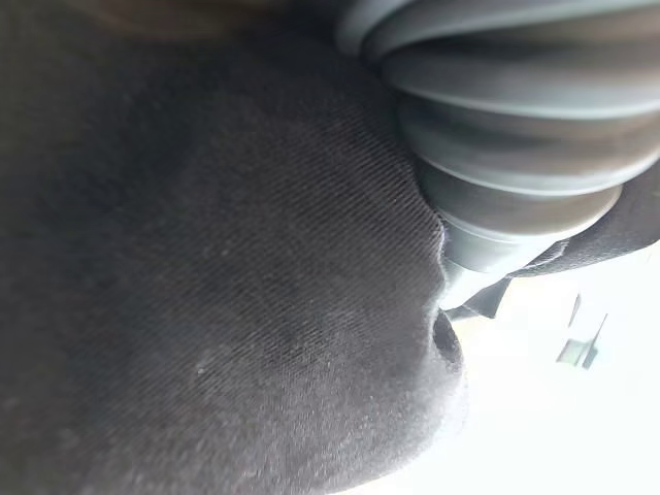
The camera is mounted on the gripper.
Depth estimate for the point at (441, 118), please. Measure in meters. Answer: 0.056
In this picture, how far from the camera is the black cloth at (205, 289)? Measure in meters. Answer: 0.057
Give the 3D distance separating the point at (532, 239) and the black cloth at (205, 289). Measure in meters. Answer: 0.065
Tell me how far into the scene the point at (248, 288) sits, measured from the camera. Measure in meters. Answer: 0.058
